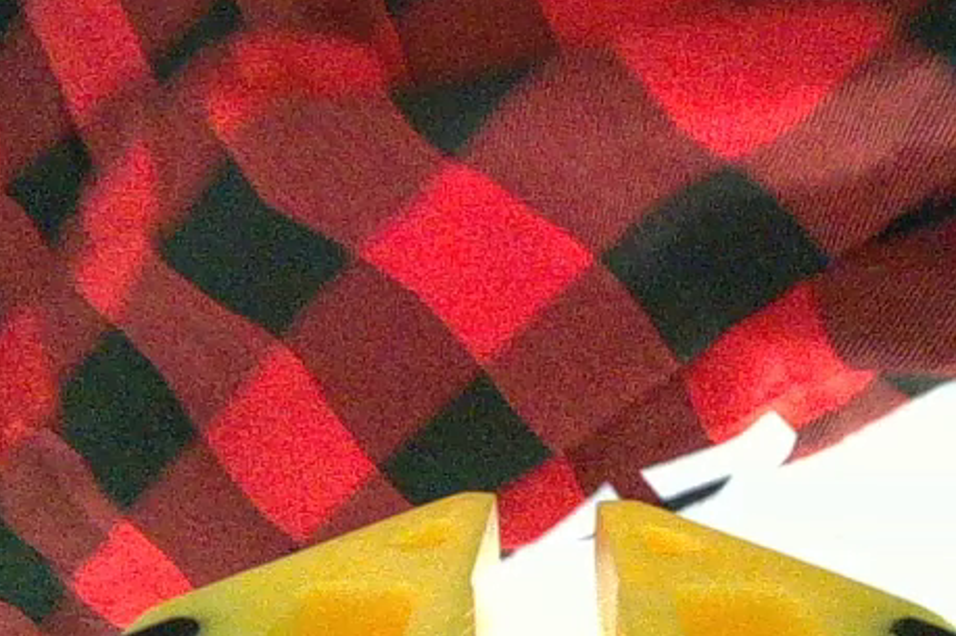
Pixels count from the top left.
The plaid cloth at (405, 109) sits 0.166 m from the camera.
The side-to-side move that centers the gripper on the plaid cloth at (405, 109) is 0.029 m left.
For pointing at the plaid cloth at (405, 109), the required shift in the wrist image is up.
